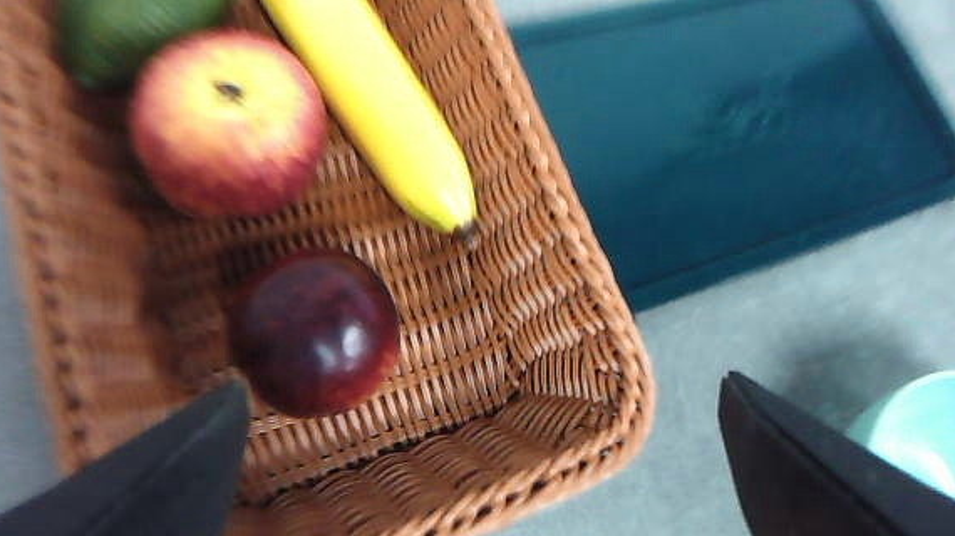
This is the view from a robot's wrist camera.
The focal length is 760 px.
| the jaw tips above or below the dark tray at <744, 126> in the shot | Below. |
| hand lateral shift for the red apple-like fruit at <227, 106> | Left: 9.2 cm. |
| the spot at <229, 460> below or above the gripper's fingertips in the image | Below. |
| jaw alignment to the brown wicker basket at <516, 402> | Right: 1.1 cm, down: 11.4 cm. |
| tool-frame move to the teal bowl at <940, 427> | Right: 22.5 cm, down: 16.2 cm, forward: 21.5 cm. |
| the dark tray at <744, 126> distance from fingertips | 33.7 cm. |
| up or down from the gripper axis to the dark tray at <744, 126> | Down. |
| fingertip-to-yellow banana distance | 23.3 cm. |
